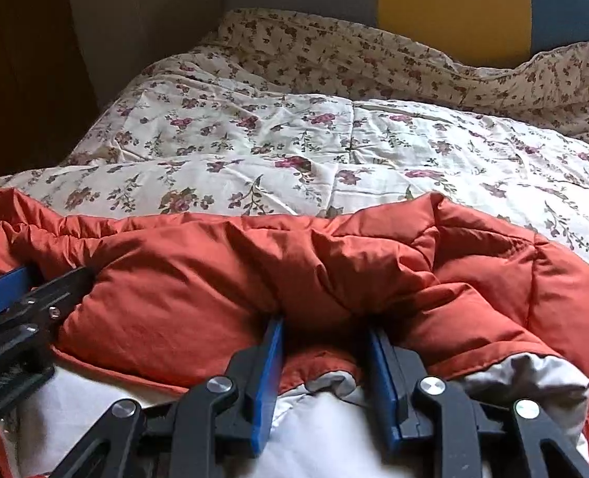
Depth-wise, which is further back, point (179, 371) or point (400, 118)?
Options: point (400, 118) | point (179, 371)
point (400, 118)
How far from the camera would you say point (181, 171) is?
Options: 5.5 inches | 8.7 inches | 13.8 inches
8.7 inches
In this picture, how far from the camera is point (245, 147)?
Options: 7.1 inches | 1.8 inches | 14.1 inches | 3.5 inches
14.1 inches
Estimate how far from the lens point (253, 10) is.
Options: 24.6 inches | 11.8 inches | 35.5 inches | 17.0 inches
24.6 inches
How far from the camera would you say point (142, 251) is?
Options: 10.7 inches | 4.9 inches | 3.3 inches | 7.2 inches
4.9 inches
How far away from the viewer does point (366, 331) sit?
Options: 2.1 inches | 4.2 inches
4.2 inches
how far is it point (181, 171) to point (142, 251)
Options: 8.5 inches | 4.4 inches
4.4 inches
